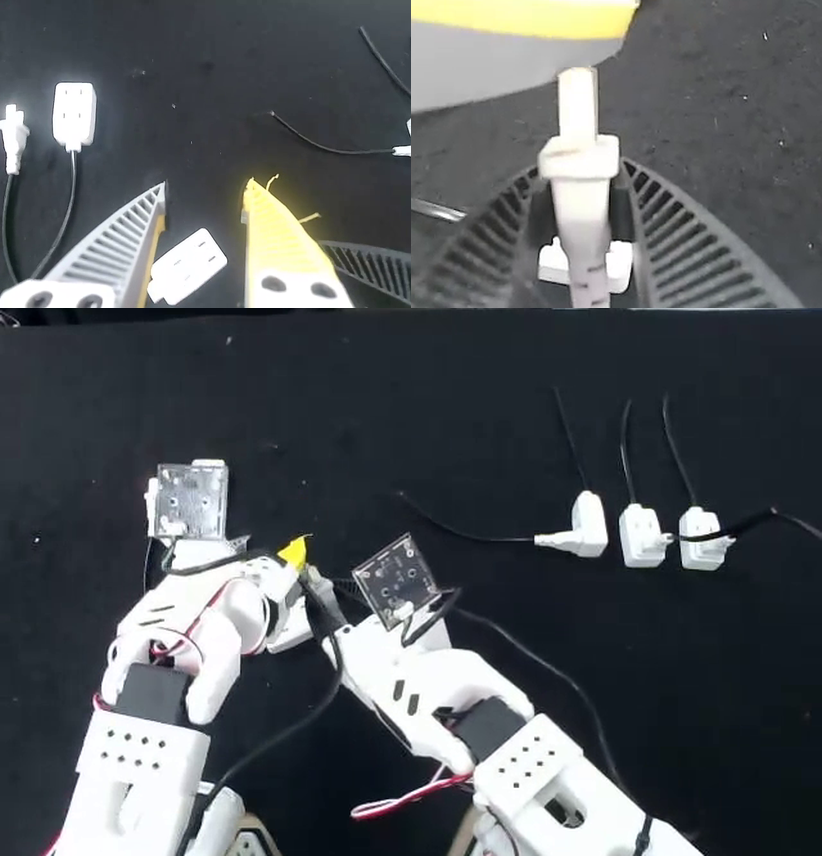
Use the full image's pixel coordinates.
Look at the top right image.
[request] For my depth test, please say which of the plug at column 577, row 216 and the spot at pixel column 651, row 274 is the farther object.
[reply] the plug at column 577, row 216
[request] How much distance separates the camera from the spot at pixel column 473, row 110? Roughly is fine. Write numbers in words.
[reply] twenty-six centimetres
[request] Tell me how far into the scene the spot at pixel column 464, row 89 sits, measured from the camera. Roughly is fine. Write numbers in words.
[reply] eight centimetres
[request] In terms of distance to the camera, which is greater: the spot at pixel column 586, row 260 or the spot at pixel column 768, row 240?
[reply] the spot at pixel column 768, row 240
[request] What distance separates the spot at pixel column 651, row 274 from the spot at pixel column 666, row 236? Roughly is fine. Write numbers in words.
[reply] one centimetre
